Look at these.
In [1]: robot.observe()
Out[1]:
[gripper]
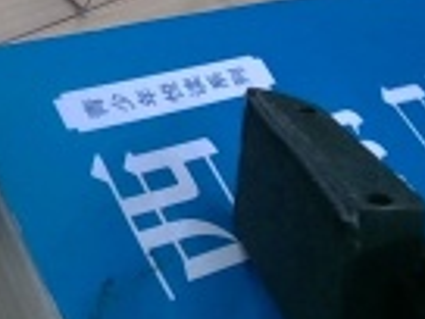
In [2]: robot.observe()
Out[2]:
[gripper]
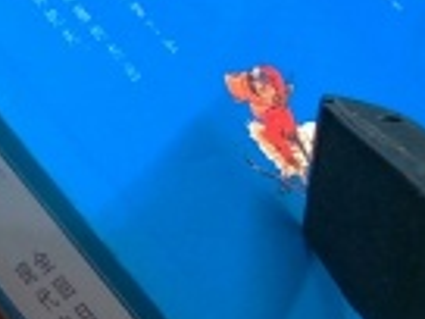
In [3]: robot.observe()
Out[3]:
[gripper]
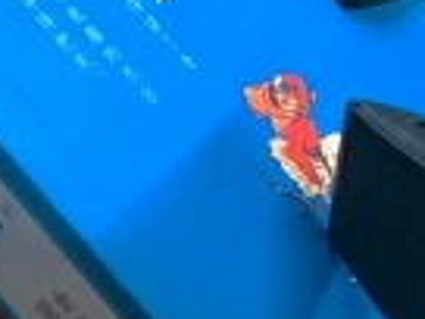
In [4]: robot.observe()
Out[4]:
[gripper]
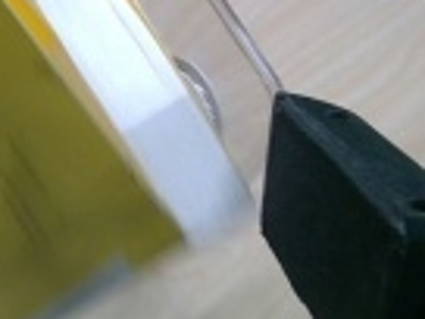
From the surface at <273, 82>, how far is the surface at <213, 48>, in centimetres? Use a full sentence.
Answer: A straight line from the surface at <273, 82> to the surface at <213, 48> would be 2.5cm long.
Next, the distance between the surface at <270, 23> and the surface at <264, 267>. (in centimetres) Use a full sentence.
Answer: Going straight from the surface at <270, 23> to the surface at <264, 267> covers 15.8cm.
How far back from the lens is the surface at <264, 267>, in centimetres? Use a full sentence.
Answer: As far as I can tell, the surface at <264, 267> is 37.7cm from the camera.
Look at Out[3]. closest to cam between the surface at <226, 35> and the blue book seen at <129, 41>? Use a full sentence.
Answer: Between the blue book seen at <129, 41> and the surface at <226, 35>, the nearer to the camera turns out to be the blue book seen at <129, 41>.
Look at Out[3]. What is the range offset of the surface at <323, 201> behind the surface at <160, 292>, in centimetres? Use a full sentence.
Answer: Relative to the surface at <160, 292>, the surface at <323, 201> is further back by 2.1cm.
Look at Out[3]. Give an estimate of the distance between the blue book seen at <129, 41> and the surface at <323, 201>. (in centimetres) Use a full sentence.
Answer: The blue book seen at <129, 41> and the surface at <323, 201> sit about 3.7cm from each other.
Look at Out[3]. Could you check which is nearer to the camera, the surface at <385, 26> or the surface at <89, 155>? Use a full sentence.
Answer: Of the surface at <385, 26> and the surface at <89, 155>, the shallower in depth is the surface at <89, 155>.
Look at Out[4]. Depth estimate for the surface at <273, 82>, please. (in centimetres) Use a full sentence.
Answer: The image puts the surface at <273, 82> at a depth of 23.0cm.
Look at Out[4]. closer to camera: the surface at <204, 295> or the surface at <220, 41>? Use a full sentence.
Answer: In the comparison between the surface at <204, 295> and the surface at <220, 41>, the closer to the camera is the surface at <220, 41>.
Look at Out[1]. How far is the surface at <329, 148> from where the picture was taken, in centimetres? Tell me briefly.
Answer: The surface at <329, 148> lies at roughly 8.7cm from the camera.
